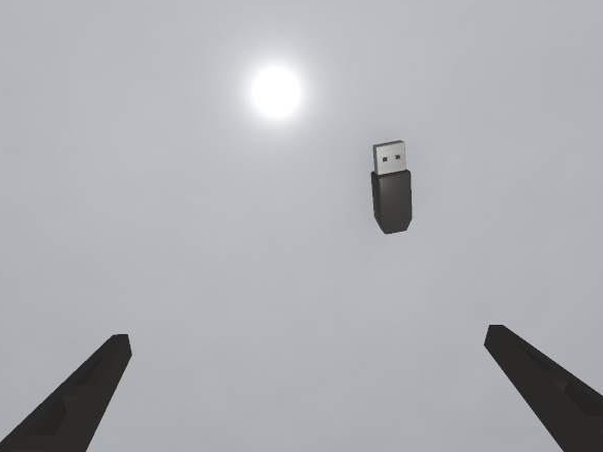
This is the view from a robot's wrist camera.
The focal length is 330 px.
Using the gripper's own axes, the move from the fingertips to the plug is 39 millimeters to the right, 25 millimeters up and 57 millimeters forward.
Using the gripper's own axes, the move from the fingertips to point 209,29 is 33 millimeters to the left, 84 millimeters up and 64 millimeters forward.
The side-to-side move that centers the gripper on point 42,317 is 120 millimeters to the left.
The separation between the fingertips and point 230,249 measures 71 millimeters.
Measured along the approach axis, the fingertips are short of point 42,317 by 60 millimeters.
